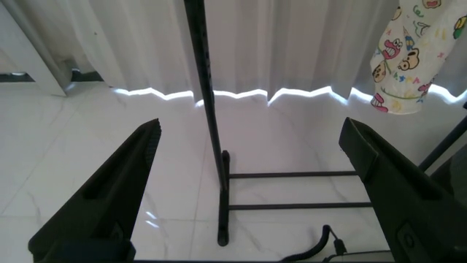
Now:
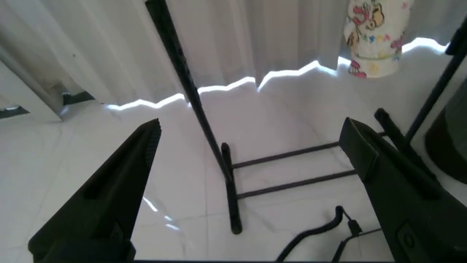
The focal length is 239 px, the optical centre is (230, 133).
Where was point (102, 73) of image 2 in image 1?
[116, 57]
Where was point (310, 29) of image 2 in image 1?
[330, 55]
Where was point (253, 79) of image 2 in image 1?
[265, 93]
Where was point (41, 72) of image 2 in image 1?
[55, 44]
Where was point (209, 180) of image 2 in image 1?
[203, 184]
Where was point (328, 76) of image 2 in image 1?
[339, 104]
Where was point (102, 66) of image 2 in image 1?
[118, 50]
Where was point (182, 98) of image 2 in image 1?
[191, 96]
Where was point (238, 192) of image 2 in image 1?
[230, 203]
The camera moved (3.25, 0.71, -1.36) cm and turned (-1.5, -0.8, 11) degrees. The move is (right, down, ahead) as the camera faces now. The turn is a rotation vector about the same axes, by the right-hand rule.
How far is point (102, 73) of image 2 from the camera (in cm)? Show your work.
Match in image 1: (116, 57)
Lens distortion: small
Corrected for the turn = (116, 57) rotated by (1.5, 0.8, -11) degrees = (106, 74)
Parallax in x = 106 - 102 = 4 px, too small to triangulate
Depth by eye ≈ 128.9 cm
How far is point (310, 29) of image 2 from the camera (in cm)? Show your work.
Match in image 1: (330, 55)
Lens distortion: small
Corrected for the turn = (330, 55) rotated by (1.5, 0.8, -11) degrees = (317, 29)
Parallax in x = 317 - 310 = 7 px, too small to triangulate
Depth by eye ≈ 113.3 cm
